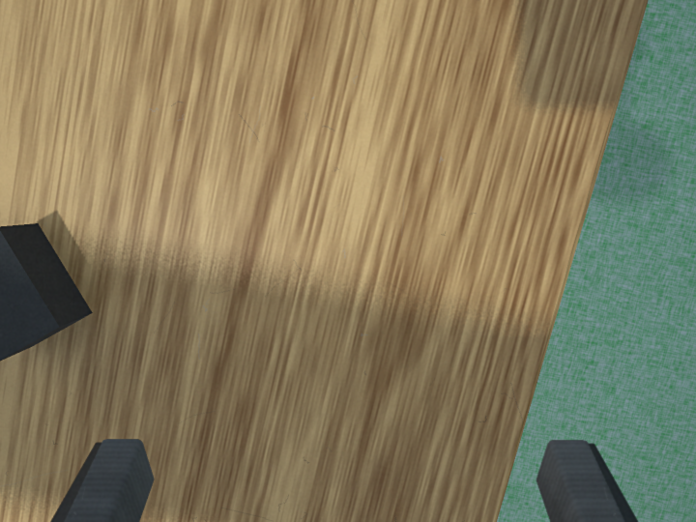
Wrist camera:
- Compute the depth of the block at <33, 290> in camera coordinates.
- Close to 16.2 centimeters.
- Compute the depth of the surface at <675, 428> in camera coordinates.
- Close to 106.0 centimeters.
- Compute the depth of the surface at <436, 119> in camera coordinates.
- Close to 17.0 centimeters.
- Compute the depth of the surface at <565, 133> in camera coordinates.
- Close to 16.9 centimeters.
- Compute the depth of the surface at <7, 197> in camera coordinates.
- Close to 17.8 centimeters.
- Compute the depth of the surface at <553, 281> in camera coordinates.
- Close to 17.5 centimeters.
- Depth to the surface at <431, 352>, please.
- The surface at <431, 352> sits about 18.0 centimeters away.
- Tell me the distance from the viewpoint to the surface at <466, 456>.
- Its depth is about 18.4 centimeters.
